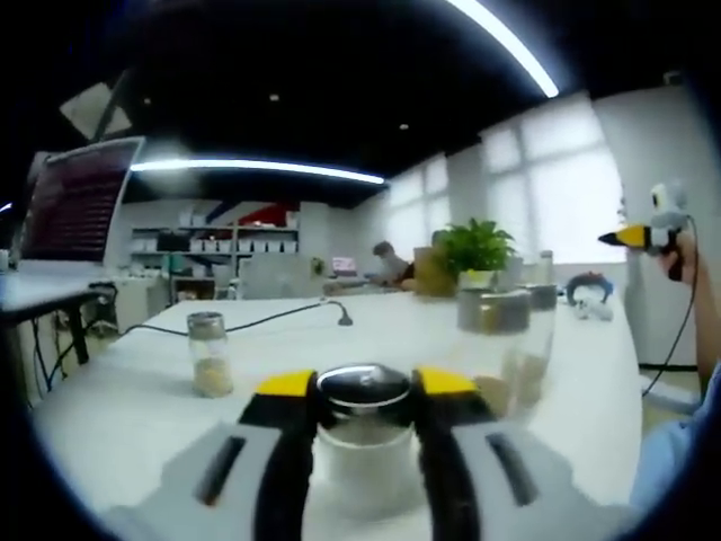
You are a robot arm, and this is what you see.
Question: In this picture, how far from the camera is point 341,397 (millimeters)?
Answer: Approximately 84 mm.

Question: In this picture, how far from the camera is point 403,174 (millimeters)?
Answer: Approximately 4098 mm.

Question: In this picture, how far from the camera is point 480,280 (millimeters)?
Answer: Approximately 865 mm.

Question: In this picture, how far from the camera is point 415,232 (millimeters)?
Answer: Approximately 3867 mm.

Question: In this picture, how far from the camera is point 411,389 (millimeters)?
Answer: Approximately 89 mm.

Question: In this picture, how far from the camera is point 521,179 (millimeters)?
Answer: Approximately 2082 mm.

